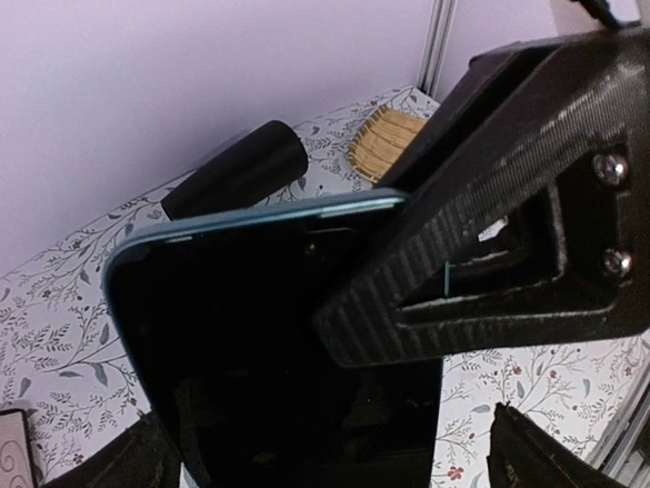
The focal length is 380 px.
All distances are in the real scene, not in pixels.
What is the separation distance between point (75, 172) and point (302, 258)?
0.540m

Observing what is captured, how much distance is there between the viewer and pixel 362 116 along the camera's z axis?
0.702m

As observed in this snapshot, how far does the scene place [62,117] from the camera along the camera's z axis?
395 mm

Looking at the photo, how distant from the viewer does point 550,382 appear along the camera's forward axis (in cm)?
41.1

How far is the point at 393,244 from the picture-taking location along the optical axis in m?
0.065

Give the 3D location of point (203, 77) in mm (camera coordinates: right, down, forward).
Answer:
(-176, -240, 494)

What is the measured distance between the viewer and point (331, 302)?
0.069 metres

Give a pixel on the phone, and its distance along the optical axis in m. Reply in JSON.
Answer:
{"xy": [248, 357], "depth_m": 0.078}

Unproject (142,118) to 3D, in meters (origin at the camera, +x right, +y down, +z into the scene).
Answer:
(-0.260, -0.178, 0.478)

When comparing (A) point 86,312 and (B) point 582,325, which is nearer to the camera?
(B) point 582,325

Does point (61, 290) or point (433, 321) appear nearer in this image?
point (433, 321)

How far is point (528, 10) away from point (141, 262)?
0.713 m

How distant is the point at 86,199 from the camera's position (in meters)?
0.504

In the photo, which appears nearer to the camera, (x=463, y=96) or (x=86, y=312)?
(x=463, y=96)

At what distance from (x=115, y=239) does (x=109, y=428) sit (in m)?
0.281

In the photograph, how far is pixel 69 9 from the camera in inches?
12.12

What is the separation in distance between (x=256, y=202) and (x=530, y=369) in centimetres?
44.3

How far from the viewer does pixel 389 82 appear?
742 millimetres
